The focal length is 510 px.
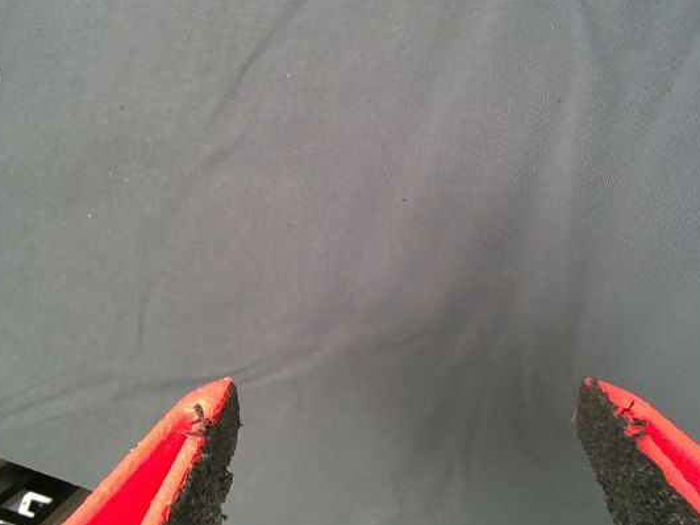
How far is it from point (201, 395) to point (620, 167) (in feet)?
0.635

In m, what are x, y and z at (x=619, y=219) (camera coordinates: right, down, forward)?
(0.115, -0.019, 0.212)

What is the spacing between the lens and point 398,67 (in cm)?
20.2

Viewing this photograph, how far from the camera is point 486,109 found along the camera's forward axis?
0.672 feet

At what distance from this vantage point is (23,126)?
8.30 inches

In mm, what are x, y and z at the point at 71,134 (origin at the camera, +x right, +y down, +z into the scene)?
(-114, -52, 211)

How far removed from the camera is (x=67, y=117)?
20.9 centimetres

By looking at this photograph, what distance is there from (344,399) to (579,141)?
152mm

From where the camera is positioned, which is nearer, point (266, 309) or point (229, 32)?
point (229, 32)

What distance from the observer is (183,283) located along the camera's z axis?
0.224 m

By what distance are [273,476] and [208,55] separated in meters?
0.192

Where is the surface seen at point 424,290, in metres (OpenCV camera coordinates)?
(0.033, 0.012, 0.222)

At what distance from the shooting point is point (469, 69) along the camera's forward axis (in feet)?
0.661

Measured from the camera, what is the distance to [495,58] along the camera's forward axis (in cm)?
20.0

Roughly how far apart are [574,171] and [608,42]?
2.00 inches

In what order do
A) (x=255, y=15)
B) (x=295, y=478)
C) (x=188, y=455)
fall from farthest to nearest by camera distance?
(x=295, y=478)
(x=255, y=15)
(x=188, y=455)

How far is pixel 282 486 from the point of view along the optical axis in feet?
0.807

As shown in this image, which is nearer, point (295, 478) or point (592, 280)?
point (592, 280)

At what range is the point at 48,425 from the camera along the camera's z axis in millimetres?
242

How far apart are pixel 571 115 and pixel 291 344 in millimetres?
153

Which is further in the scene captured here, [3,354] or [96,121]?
[3,354]

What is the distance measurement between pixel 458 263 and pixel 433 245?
0.045 feet

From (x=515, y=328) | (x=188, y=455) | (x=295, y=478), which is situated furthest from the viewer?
(x=295, y=478)
